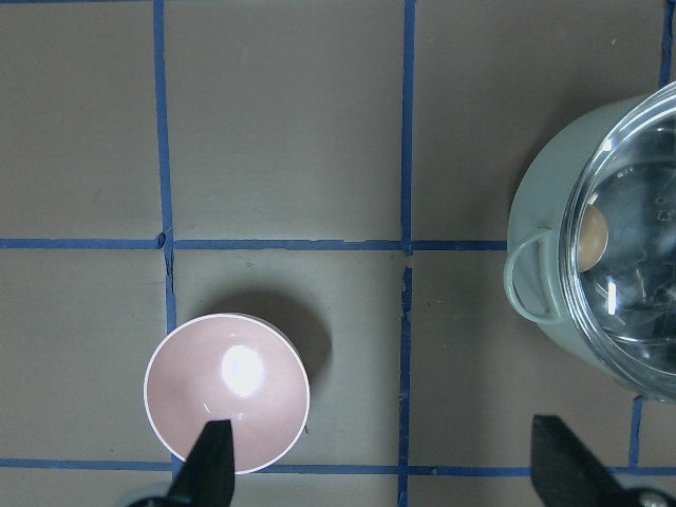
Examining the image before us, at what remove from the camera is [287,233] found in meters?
0.49

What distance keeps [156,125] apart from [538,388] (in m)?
0.47

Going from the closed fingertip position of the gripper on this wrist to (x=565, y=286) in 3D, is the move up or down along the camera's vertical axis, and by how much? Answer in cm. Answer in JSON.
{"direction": "up", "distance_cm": 3.5}

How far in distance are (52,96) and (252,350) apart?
31.8 cm

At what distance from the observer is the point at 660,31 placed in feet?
1.51

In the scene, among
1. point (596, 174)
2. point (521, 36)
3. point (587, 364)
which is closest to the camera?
point (596, 174)

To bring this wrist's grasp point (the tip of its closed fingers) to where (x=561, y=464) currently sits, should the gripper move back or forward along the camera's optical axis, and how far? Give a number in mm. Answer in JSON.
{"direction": "back", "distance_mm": 35}

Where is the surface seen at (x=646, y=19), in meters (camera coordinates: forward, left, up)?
(0.459, -0.288, 0.222)

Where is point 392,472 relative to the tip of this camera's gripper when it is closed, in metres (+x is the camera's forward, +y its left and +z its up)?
(0.355, -0.042, -0.171)

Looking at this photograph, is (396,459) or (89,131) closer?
(89,131)

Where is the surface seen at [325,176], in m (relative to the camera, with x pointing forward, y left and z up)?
(0.483, 0.015, 0.077)

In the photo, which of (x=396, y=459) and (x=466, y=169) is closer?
(x=466, y=169)

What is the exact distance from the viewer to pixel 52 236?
1.625 feet

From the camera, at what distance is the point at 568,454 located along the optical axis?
0.400 feet

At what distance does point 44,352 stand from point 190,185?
23.5 centimetres

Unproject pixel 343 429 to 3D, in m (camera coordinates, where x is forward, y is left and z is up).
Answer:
(0.511, -0.003, -0.182)

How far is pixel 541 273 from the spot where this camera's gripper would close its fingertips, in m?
0.26

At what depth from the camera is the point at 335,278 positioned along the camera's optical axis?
49.4cm

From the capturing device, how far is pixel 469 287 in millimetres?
491

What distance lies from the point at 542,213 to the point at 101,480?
516mm

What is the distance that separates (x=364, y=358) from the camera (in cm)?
50.2

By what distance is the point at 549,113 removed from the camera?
0.47m

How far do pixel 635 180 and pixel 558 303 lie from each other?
0.16 m

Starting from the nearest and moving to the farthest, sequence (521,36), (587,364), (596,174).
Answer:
(596,174)
(521,36)
(587,364)

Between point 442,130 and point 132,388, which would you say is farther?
point 132,388

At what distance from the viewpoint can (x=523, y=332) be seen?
1.625 ft

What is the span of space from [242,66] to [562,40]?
12.02 inches
